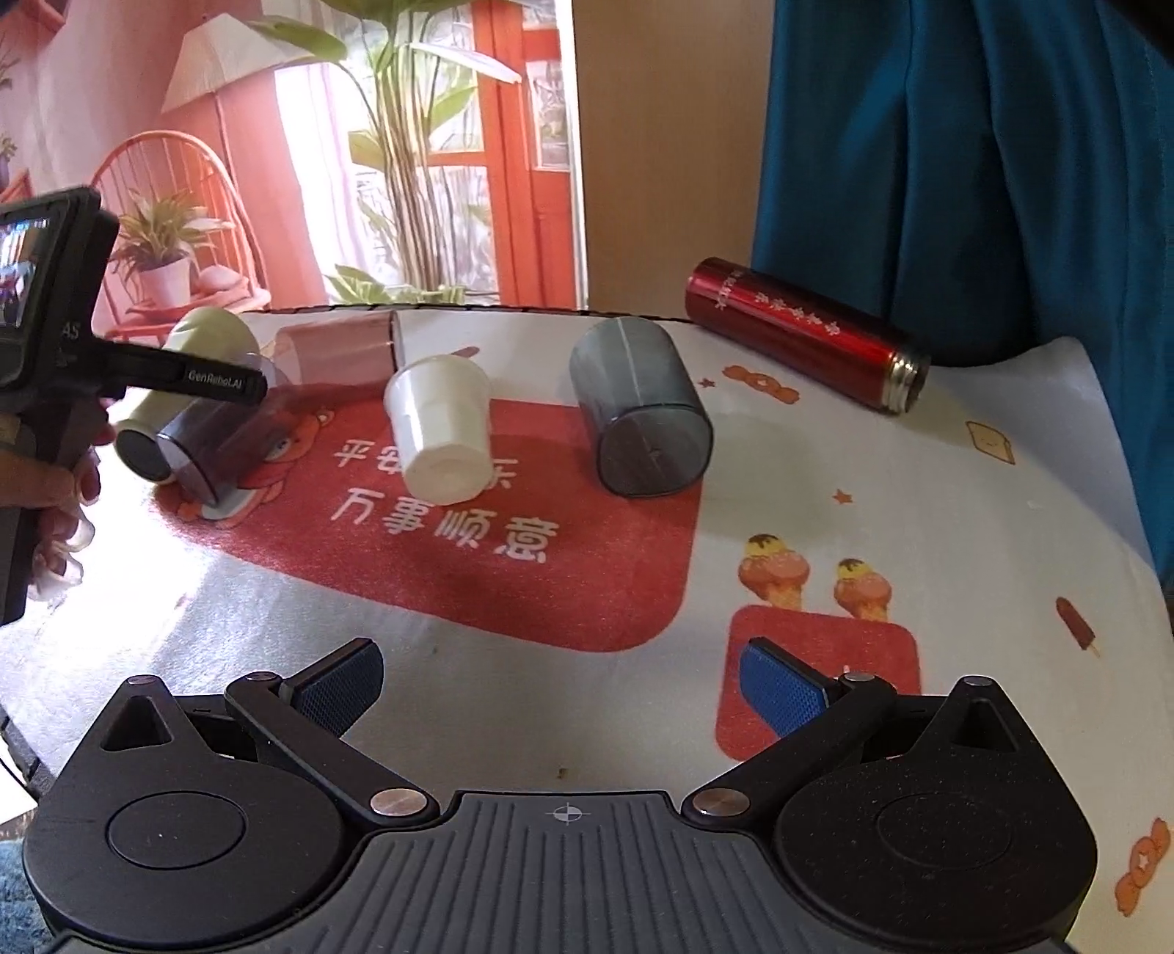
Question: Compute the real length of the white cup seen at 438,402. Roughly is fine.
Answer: 9 cm.

